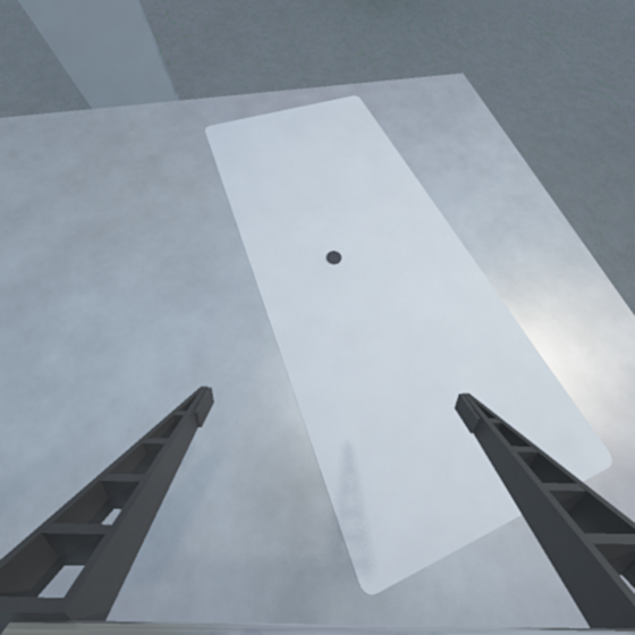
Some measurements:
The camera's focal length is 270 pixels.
The distance from the camera to the spot at pixel (624,496) is 232 millimetres.
Depth-wise, the spot at pixel (465,113) exceeds the coin at pixel (333,257) by 113 millimetres.
The distance from the spot at pixel (490,228) to the coin at pixel (333,257) is 208 millimetres.
For the spot at pixel (219,52) versus the spot at pixel (305,185), closer to the camera is the spot at pixel (305,185).
Along the camera's viewing axis, the spot at pixel (490,228) is 340 millimetres out.
